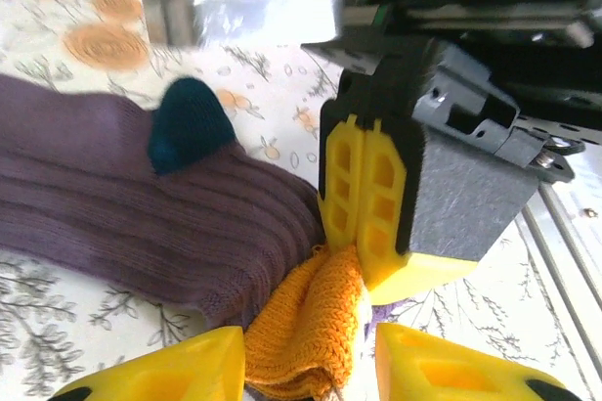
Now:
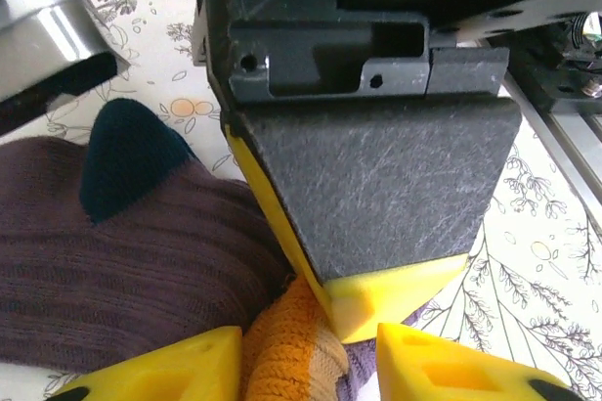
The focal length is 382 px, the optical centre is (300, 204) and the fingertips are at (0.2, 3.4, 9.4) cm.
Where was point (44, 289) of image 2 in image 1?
[114, 220]
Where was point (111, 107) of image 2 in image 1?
[186, 83]
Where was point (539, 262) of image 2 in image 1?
[491, 282]
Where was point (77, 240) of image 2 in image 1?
[143, 186]
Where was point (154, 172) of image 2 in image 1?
[210, 144]
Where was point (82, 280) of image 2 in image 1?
[146, 219]
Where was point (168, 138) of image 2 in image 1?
[223, 119]
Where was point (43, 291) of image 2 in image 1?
[114, 222]
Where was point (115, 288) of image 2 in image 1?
[174, 231]
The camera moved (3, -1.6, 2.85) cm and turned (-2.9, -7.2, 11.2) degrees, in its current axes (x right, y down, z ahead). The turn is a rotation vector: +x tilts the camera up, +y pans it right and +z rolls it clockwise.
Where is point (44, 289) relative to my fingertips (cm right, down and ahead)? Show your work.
Same point in image 1: (114, 220)
Lens distortion: small
Without the rotation = (114, 220) rotated by (2.9, 7.2, -11.2) degrees = (175, 230)
Parallax in x = 175 - 44 = 131 px
Pixels from centre = 175 - 300 = -125 px
Depth = (focal length * move right - pixels from centre * move ahead) / parallax = (382 * 3 - (-125) * 2.85) / 131 = (1146 - (-356.25)) / 131 = 1502.25 / 131 = 11.5 cm
Right of the camera = (x - centre x) * depth / focal length = (44 - 300) * 11.5 / 382 = -7.7 cm
Down from the camera = (y - centre y) * depth / focal length = (289 - 204) * 11.5 / 382 = 2.6 cm
From the fingertips = (right, down, depth) - fingertips = (-7.7, 2.6, 11.5) - (0.2, 3.4, 9.4) = (-7.9, -0.8, 2.1) cm
Is that point where the fingertips would close? no
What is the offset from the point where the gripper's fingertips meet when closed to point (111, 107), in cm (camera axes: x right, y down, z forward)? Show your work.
Same point in image 1: (186, 83)
Lens distortion: small
Without the rotation = (186, 83) rotated by (2.9, 7.2, -11.2) degrees = (212, 85)
Parallax in x = 212 - 111 = 101 px
Pixels from centre = 212 - 300 = -88 px
Depth = (focal length * move right - pixels from centre * move ahead) / parallax = (382 * 3 - (-88) * 2.85) / 101 = (1146 - (-250.8)) / 101 = 1396.8 / 101 = 13.8 cm
Right of the camera = (x - centre x) * depth / focal length = (111 - 300) * 13.8 / 382 = -6.8 cm
Down from the camera = (y - centre y) * depth / focal length = (107 - 204) * 13.8 / 382 = -3.5 cm
From the fingertips = (right, down, depth) - fingertips = (-6.8, -3.5, 13.8) - (0.2, 3.4, 9.4) = (-7.0, -6.9, 4.4) cm
Is that point where the fingertips would close? no
